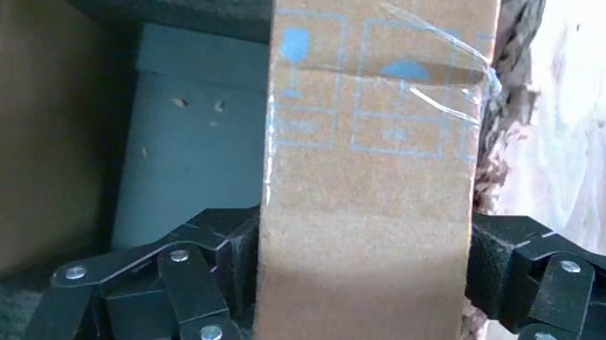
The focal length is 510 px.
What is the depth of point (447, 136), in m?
0.119
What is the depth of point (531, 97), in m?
0.226
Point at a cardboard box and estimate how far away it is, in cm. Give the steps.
Position in the image: (377, 84)
Edges: (265, 156), (473, 167)
Apparent span = sqrt((473 - 265)**2 + (167 - 156)**2) = 208 px
Physical span ~ 4.9 cm
Distance = focal length * physical span / apparent span = 510 * 4.9 / 208 = 12.0 cm
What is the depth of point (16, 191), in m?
0.368
